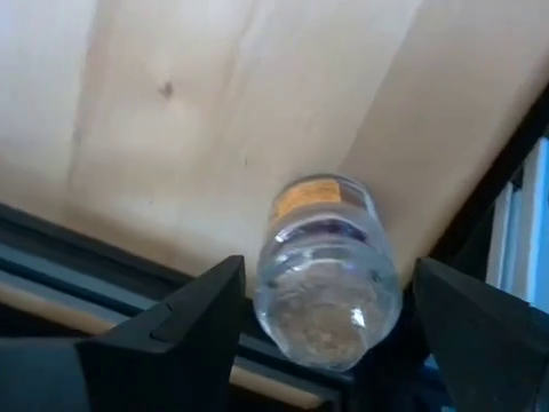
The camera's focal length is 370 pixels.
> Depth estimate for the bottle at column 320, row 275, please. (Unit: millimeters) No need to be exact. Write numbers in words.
ninety-nine millimetres
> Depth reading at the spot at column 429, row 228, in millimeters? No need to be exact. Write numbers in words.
one hundred forty-two millimetres
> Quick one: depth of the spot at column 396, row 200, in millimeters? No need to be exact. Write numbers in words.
one hundred thirty-nine millimetres
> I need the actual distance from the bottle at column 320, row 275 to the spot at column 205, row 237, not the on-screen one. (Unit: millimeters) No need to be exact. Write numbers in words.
sixty-eight millimetres
